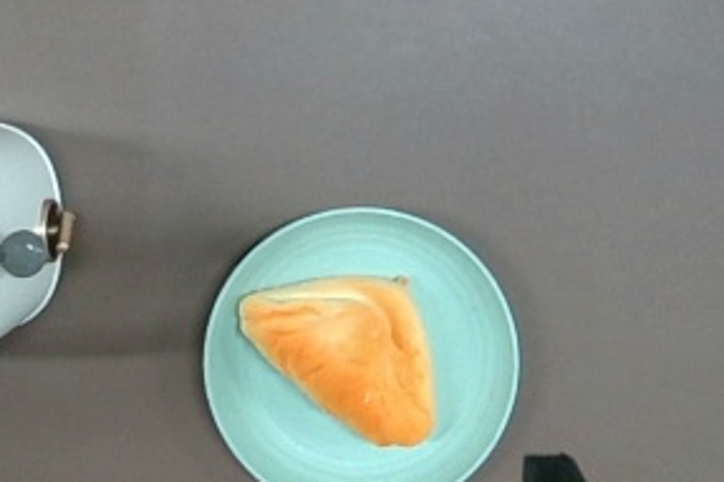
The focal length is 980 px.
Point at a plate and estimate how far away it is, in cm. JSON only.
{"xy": [470, 268], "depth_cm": 62.6}
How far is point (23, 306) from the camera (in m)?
0.563
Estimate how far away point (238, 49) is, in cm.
63.6
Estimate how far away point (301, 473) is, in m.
0.631
